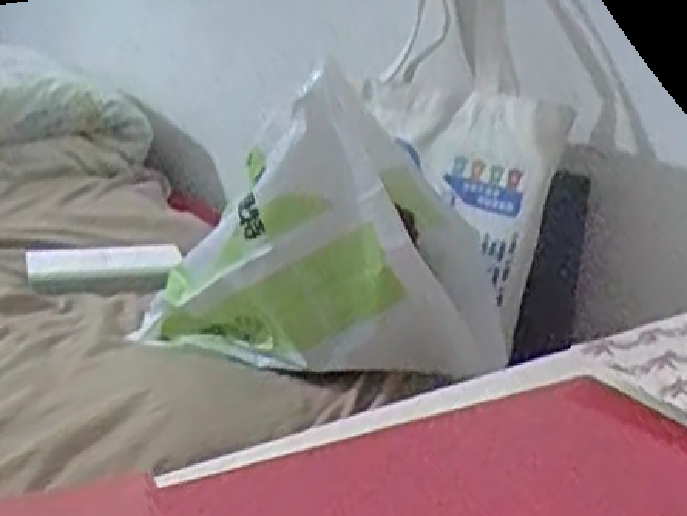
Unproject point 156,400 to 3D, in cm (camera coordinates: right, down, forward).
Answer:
(-14.6, 11.2, 75.7)

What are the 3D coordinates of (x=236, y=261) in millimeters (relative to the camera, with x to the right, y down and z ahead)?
(-89, 3, 805)

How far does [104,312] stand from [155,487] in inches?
21.87

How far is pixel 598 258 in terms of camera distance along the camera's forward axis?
2.959 feet

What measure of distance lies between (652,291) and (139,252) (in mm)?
556

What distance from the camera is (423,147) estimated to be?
0.910 m

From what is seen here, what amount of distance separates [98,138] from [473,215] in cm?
70.0

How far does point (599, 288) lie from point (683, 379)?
0.393 meters

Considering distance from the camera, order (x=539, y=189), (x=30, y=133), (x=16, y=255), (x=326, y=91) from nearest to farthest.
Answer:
(x=326, y=91), (x=539, y=189), (x=16, y=255), (x=30, y=133)

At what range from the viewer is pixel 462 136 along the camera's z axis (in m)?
0.895

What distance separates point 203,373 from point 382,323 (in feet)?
0.501

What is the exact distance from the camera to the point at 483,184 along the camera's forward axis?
880mm

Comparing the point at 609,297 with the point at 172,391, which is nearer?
the point at 172,391

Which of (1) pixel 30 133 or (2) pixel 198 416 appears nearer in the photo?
(2) pixel 198 416

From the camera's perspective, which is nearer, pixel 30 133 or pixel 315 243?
pixel 315 243

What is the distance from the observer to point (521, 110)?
34.12 inches

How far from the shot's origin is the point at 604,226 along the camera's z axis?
2.955 ft

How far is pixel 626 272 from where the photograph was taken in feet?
2.927

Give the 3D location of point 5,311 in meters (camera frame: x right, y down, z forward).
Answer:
(-0.326, 0.051, 0.929)

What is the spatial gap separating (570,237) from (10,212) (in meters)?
0.753

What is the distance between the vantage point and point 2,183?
1.357 m

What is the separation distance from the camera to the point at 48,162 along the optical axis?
4.497ft

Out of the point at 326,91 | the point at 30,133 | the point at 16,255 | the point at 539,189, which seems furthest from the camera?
the point at 30,133
